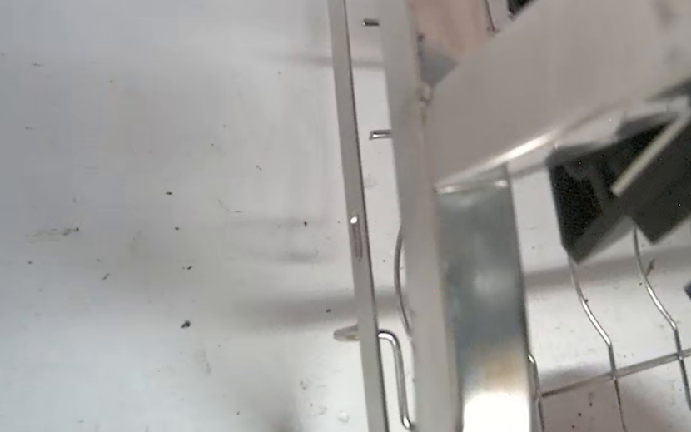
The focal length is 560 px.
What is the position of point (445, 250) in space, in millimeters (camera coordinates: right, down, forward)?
(13, 4, 72)

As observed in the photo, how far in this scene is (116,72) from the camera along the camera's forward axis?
0.209 metres

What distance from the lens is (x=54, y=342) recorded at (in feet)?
0.634

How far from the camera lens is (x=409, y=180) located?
7.6 centimetres

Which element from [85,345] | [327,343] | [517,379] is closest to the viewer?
[517,379]

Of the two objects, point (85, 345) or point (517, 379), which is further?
point (85, 345)

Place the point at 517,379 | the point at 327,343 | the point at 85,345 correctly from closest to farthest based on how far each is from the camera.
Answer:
the point at 517,379
the point at 85,345
the point at 327,343

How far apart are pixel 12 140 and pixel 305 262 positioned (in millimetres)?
100

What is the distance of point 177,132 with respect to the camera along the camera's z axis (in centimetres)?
21.2

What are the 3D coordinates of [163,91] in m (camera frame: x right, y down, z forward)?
(-0.063, -0.043, 0.212)

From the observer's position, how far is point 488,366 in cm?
7.3

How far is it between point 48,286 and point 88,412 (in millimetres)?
38

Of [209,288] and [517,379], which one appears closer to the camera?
[517,379]

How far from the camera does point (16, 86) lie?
7.87 inches

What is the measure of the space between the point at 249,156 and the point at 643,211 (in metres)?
0.154

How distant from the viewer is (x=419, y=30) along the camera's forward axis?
0.075 meters

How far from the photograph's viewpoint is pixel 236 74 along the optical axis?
22.1cm

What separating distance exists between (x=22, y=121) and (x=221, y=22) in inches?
2.83

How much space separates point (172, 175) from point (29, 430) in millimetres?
81

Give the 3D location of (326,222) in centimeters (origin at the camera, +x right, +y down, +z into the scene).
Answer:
(-0.5, 0.1, 22.2)

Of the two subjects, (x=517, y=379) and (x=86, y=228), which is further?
(x=86, y=228)

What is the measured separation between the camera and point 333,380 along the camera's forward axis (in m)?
0.215
